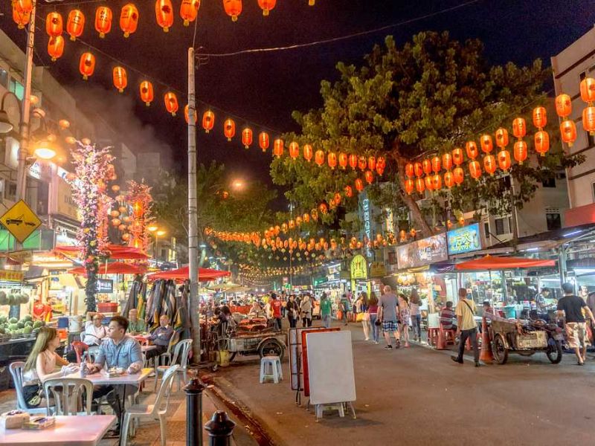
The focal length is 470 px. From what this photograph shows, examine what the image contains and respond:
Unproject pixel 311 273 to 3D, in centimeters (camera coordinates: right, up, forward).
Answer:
(223, -813, 7544)

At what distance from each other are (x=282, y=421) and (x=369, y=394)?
7.29ft

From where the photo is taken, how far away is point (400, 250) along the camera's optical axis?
23844mm

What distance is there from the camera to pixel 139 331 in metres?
13.6

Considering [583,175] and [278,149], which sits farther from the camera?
[583,175]

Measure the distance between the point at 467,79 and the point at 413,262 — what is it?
8557mm

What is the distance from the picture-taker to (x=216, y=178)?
36.1 meters

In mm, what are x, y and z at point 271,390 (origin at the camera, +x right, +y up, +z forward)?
(-555, -3525, 9797)

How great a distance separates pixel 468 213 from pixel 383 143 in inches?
677

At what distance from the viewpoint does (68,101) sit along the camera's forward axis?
29109 mm

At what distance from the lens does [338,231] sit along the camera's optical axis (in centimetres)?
2639

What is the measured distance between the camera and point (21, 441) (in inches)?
132

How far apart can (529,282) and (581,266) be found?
18.0 ft

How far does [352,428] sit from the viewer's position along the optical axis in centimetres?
669

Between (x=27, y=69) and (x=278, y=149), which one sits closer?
(x=27, y=69)

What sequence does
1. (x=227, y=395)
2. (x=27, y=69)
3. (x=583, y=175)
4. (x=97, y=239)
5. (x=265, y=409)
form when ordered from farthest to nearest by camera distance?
(x=583, y=175), (x=97, y=239), (x=27, y=69), (x=227, y=395), (x=265, y=409)

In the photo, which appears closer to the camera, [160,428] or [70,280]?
[160,428]

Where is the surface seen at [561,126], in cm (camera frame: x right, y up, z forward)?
(774, 282, 1365)

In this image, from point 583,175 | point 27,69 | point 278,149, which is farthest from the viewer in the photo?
point 583,175

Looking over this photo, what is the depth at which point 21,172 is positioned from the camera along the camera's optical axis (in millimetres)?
10867

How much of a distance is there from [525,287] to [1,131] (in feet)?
67.4

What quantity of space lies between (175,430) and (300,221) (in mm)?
20533

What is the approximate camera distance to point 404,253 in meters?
23.4
